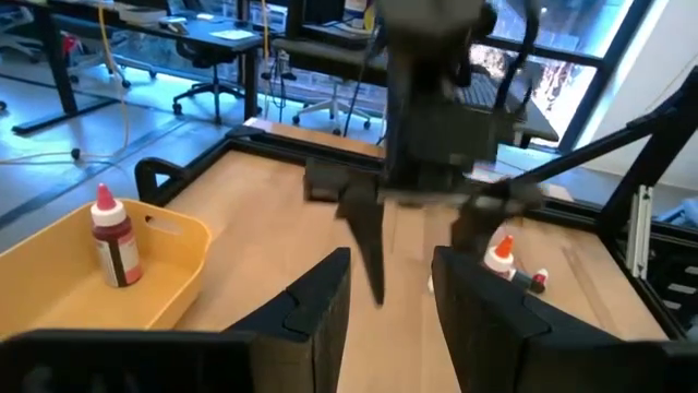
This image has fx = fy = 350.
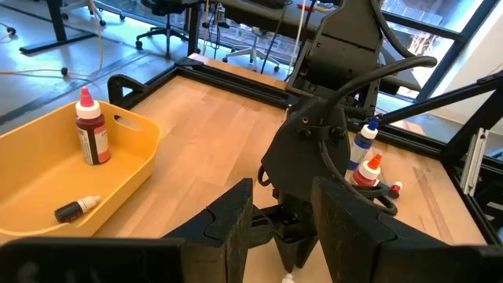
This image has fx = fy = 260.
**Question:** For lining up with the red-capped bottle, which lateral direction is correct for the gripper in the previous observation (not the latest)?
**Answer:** left

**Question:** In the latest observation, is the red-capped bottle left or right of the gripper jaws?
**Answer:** left

